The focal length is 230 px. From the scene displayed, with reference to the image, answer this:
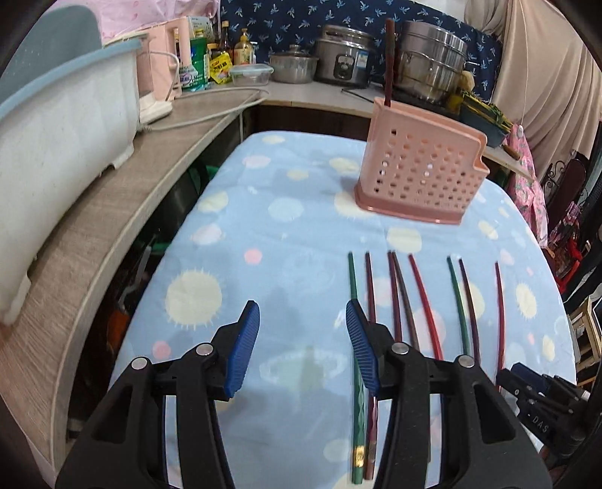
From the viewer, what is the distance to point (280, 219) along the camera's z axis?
0.29m

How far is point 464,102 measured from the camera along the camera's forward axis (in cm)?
59.5

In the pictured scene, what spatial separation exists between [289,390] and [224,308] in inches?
3.79

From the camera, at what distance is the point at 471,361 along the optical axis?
0.06m

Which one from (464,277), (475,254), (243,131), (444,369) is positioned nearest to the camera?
(444,369)

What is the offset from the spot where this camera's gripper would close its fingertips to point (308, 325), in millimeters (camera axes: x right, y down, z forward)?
(6, 40, 72)

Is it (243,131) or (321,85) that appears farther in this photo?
(321,85)

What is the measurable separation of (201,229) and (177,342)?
5.58 inches

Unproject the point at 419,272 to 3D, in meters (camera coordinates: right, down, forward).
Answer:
(0.139, 0.033, 0.248)

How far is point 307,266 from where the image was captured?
0.24 m

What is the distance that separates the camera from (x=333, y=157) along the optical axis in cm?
40.4

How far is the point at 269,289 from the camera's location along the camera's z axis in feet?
0.73

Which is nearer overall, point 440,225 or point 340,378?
point 340,378

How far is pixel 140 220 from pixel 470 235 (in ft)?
1.47

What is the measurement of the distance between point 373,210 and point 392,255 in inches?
3.12

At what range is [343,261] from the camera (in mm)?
252

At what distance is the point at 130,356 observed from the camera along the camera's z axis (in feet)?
0.52

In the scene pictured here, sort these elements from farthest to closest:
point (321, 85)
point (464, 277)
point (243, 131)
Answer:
point (321, 85), point (243, 131), point (464, 277)

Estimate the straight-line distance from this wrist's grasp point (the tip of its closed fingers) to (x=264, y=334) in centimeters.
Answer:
8.5

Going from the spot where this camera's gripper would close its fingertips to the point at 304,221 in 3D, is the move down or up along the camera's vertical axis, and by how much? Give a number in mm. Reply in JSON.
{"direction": "up", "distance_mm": 63}

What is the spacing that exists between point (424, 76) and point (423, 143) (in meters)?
0.66

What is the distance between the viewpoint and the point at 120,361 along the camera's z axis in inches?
5.98

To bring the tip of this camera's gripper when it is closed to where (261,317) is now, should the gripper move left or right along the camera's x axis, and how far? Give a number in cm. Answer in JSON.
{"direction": "left", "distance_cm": 3.7}

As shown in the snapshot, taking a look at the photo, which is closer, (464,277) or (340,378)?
(340,378)

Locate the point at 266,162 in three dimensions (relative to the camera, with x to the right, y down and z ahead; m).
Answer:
(-0.059, -0.139, 0.373)

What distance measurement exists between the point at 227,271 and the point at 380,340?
0.611ft

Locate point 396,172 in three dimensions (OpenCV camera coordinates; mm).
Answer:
(118, -90, 263)
